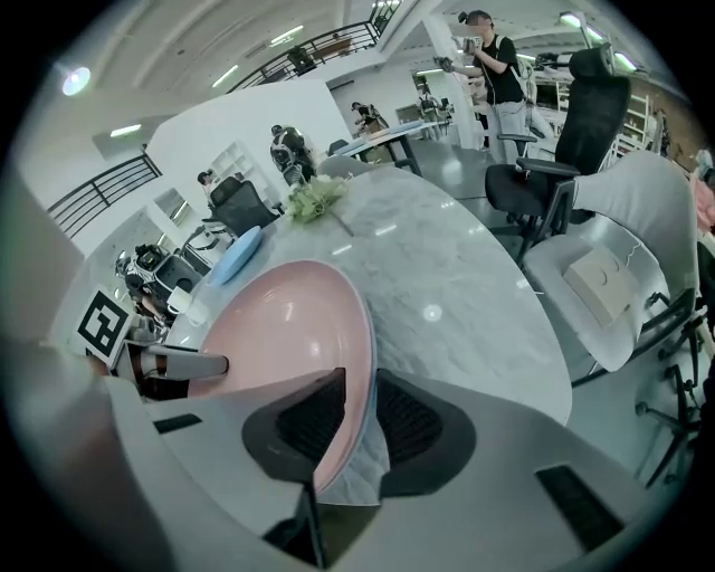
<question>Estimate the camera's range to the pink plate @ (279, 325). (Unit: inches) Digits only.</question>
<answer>6.6</answer>
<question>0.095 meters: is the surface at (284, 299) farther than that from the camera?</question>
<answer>yes</answer>
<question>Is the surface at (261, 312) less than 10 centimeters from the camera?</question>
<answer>no</answer>
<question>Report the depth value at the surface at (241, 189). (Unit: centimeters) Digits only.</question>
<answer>137.1</answer>
